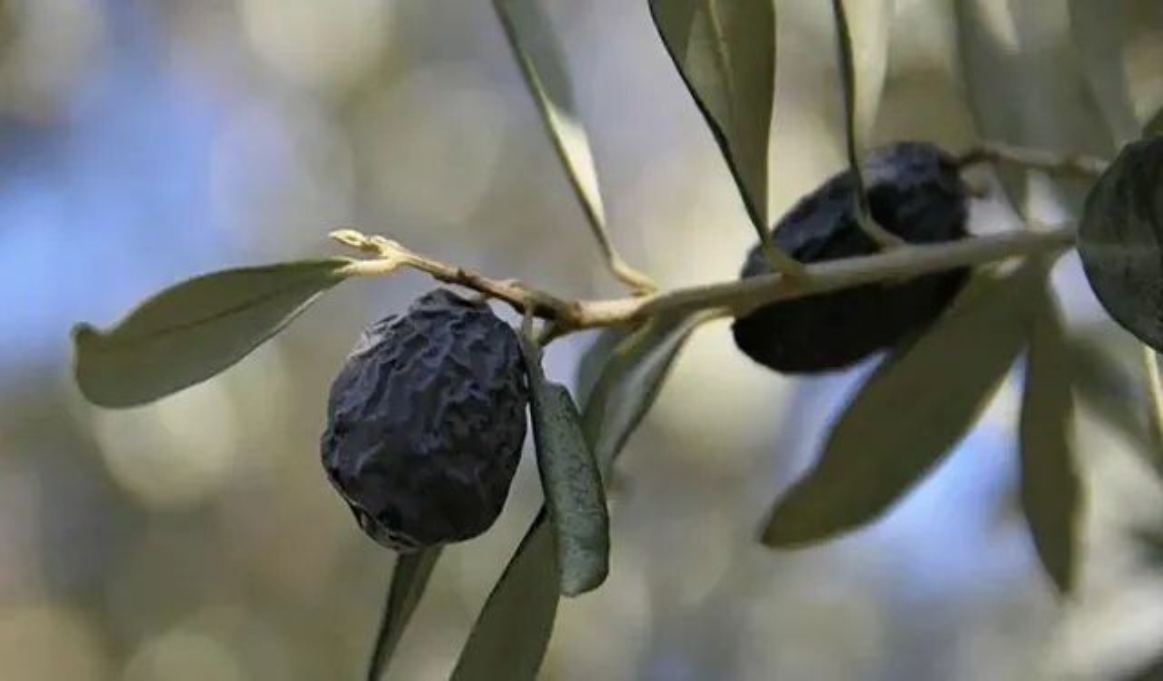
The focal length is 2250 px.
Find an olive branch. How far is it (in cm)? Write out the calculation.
Position in the image: (711, 291)
Edge pixels: (346, 269), (1071, 242)
Span in pixels = sqrt((1071 - 346)**2 + (269 - 242)**2) = 726 px
Real span ~ 5.6 cm
Distance = focal length * real span / span in pixels = 2250 * 5.6 / 726 = 17.4 cm
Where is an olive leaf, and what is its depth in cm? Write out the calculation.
Position in the image: (1051, 447)
Edge pixels: (1043, 291), (1058, 589)
Span in pixels = sqrt((1058 - 1043)**2 + (589 - 291)**2) = 298 px
Real span ~ 2.8 cm
Distance = focal length * real span / span in pixels = 2250 * 2.8 / 298 = 21.1 cm
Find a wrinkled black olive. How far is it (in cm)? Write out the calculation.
Position in the image: (427, 424)
Edge pixels: (398, 551), (458, 296)
Span in pixels = sqrt((458 - 398)**2 + (551 - 296)**2) = 262 px
Real span ~ 1.8 cm
Distance = focal length * real span / span in pixels = 2250 * 1.8 / 262 = 15.5 cm
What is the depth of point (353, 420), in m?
0.15
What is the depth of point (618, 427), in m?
0.17
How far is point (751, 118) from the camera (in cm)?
17.1
